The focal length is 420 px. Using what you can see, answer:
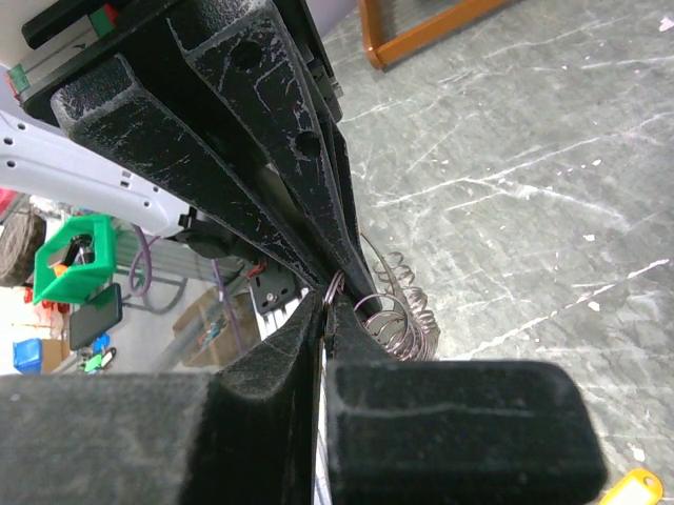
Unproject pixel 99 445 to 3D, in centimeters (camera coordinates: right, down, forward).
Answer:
(-1.8, 1.4, 3.0)

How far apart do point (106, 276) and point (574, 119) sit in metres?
0.788

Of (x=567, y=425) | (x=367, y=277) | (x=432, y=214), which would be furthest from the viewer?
(x=432, y=214)

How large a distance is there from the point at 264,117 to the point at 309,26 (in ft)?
0.156

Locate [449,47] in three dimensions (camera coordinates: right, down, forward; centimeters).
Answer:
(12.3, -23.9, 48.6)

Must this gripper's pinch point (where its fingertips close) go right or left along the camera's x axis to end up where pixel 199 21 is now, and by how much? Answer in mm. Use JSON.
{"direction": "left", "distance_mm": 27}

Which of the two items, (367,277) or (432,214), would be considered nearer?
(367,277)

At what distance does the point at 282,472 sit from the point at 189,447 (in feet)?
0.114

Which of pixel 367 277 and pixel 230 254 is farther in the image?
pixel 230 254

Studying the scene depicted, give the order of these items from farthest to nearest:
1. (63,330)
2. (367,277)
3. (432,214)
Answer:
(63,330)
(432,214)
(367,277)

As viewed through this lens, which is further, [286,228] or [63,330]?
[63,330]

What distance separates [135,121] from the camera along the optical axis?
94 millimetres

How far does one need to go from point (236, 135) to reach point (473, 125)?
1.237 ft

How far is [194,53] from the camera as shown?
85mm

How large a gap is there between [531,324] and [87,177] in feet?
1.364

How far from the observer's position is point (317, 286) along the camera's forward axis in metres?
0.150

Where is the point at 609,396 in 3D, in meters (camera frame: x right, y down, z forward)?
(0.206, 0.114, 0.319)

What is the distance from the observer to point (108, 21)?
88mm

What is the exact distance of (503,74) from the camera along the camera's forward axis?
43.9 cm

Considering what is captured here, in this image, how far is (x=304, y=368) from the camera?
0.080 metres

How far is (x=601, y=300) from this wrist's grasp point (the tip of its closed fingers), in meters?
0.286

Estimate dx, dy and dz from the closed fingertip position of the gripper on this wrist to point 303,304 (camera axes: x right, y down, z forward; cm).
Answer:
(-1.0, 0.0, -2.0)

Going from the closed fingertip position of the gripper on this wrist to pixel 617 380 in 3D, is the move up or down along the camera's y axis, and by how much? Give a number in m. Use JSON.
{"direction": "down", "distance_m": 0.085}

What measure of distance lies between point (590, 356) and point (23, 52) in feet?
1.264

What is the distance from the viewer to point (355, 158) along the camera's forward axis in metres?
0.526

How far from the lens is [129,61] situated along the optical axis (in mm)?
93

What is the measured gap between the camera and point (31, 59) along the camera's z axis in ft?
0.298
